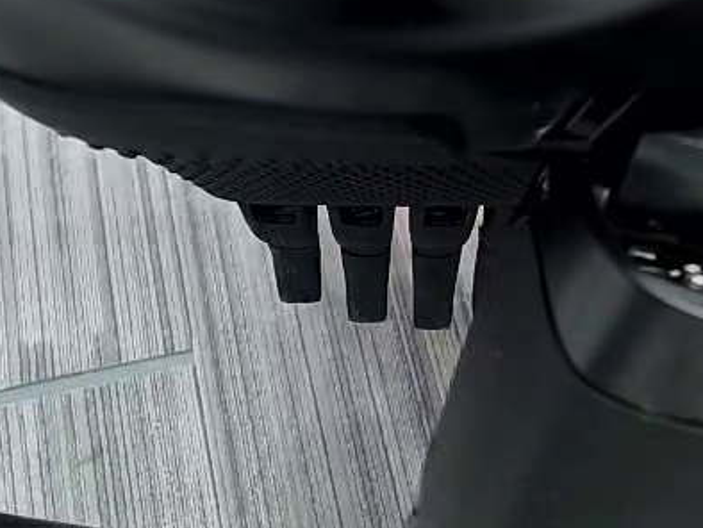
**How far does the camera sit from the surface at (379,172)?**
7.6 centimeters

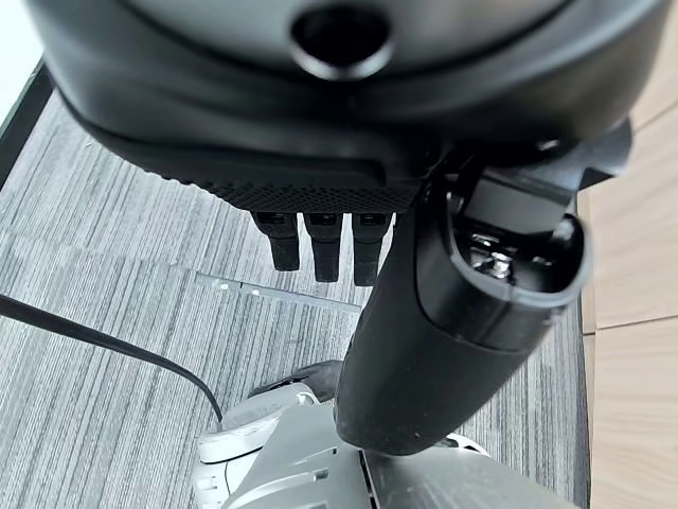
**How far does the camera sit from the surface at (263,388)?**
49.7 centimeters

